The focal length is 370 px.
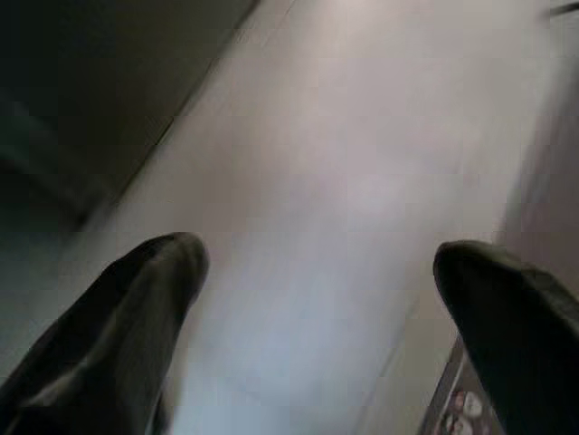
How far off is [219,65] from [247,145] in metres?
0.192

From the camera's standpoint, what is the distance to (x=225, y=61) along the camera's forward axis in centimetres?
81.8

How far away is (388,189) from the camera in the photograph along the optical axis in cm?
81.1

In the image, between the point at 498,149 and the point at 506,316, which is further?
the point at 498,149

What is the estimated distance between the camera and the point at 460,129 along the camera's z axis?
865mm

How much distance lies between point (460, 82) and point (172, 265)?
98.9 centimetres

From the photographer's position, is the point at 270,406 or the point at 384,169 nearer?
the point at 270,406

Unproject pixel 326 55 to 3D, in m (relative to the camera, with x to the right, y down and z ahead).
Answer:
(0.083, -0.370, 0.849)

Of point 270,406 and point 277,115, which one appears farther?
point 277,115

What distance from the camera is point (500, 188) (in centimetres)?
84.9

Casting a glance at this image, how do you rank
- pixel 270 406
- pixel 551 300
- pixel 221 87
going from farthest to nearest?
pixel 221 87
pixel 270 406
pixel 551 300

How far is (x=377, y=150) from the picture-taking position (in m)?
0.827

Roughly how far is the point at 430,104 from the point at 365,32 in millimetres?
235

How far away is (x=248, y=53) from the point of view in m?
0.824

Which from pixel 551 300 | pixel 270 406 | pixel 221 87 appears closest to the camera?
pixel 551 300

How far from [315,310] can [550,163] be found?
0.710 metres

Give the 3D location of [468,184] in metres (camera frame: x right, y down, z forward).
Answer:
(0.408, -0.069, 0.835)

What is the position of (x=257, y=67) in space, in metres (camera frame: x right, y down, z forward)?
(-0.075, -0.332, 0.823)

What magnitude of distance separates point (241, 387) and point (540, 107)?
3.235ft

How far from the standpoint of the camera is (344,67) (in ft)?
2.791

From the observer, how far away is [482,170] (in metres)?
0.850

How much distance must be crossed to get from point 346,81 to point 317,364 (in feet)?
2.016

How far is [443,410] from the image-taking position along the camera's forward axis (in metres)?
0.659
